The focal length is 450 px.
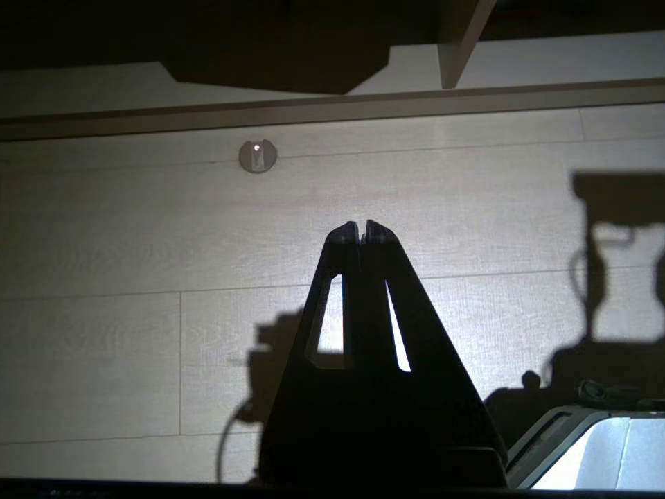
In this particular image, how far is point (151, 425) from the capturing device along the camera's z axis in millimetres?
619

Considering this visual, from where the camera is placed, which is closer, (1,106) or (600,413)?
(600,413)

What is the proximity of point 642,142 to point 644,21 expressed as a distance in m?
0.170

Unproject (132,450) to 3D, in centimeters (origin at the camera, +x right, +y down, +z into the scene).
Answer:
(-27.8, 28.0, 61.2)

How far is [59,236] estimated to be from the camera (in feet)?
2.216

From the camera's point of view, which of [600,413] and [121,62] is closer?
[600,413]

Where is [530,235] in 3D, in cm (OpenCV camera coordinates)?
(29.2, -2.1, 67.0)

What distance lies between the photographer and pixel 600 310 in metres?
0.648

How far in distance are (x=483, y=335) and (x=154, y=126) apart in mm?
580

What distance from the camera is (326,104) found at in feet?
2.149

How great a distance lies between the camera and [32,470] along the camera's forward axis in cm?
62.0

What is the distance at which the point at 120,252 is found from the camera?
2.196 feet

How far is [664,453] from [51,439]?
2.366ft

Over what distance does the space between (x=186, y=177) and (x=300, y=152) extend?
181 millimetres

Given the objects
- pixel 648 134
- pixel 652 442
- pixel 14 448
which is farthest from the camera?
pixel 648 134

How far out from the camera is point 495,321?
64.6 cm

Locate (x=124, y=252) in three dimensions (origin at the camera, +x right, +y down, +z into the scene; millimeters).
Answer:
(-314, 4, 669)

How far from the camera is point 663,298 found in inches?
25.61

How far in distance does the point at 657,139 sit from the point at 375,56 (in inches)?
17.76

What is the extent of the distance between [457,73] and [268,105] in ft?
0.868

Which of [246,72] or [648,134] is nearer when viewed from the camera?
[246,72]

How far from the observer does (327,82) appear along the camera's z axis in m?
0.638

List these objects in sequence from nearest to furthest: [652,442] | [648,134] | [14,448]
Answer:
[652,442]
[14,448]
[648,134]
